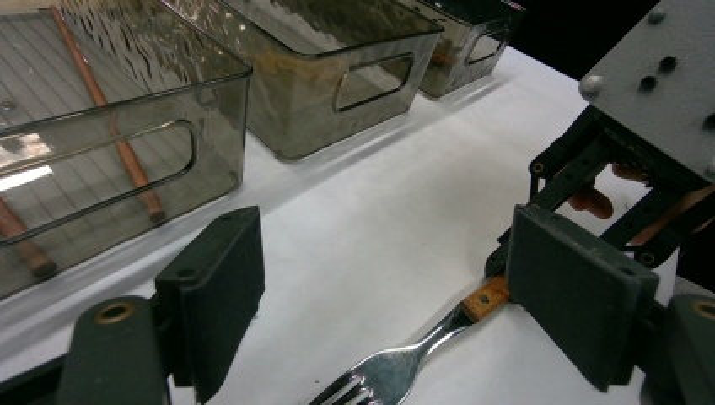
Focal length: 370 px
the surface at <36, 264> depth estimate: 15 centimetres
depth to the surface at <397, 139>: 30 centimetres
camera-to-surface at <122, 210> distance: 16 centimetres
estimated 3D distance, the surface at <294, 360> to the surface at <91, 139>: 12 centimetres
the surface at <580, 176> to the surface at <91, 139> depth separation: 5 centimetres
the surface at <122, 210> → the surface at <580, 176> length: 22 centimetres
